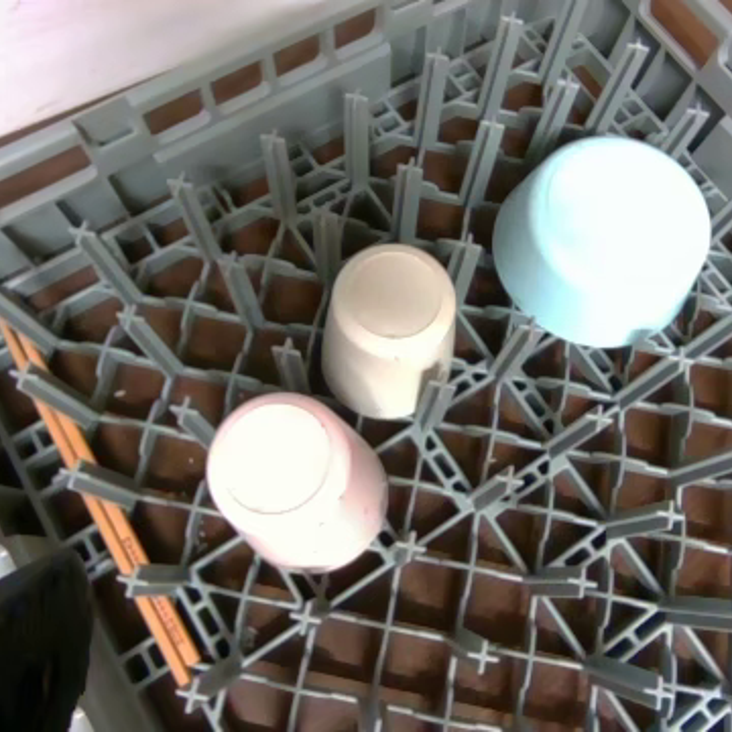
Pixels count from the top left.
Input: For a grab at the centre of this view, which way would the grab be too far relative to the grey rack at (151, 232), left or right?
Output: right
Input: If the camera rolled a full turn around its lens axis, which side of the image would the light-blue bowl at (602, 220) be on, right or left?
Output: right
